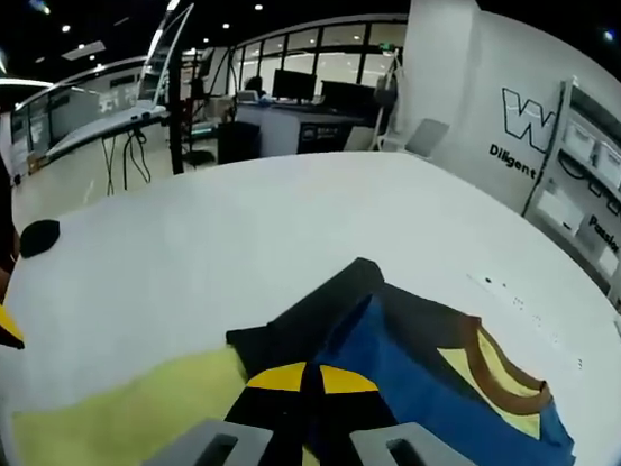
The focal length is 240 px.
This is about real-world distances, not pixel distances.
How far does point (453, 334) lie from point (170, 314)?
24.1cm

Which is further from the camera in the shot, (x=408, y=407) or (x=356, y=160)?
(x=356, y=160)

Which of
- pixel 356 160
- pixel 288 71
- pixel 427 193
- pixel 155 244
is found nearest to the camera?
pixel 155 244

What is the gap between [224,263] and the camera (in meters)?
0.217

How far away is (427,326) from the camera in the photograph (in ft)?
0.574

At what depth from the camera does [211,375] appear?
0.397ft

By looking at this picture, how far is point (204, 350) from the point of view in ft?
0.452

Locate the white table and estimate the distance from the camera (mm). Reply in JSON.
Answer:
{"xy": [271, 234], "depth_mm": 268}

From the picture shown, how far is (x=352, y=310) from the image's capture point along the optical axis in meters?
0.173

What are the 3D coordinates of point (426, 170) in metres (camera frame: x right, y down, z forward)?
(0.369, -0.209, 0.683)

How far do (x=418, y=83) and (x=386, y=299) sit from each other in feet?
7.902

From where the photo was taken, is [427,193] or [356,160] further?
[356,160]

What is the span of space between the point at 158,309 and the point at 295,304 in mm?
115

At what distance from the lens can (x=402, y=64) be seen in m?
1.787

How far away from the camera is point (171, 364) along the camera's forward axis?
4.73 inches

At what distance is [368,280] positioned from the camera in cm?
20.2

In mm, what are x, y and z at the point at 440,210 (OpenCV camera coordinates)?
(252, -48, 412)

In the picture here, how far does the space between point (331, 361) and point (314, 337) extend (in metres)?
0.020
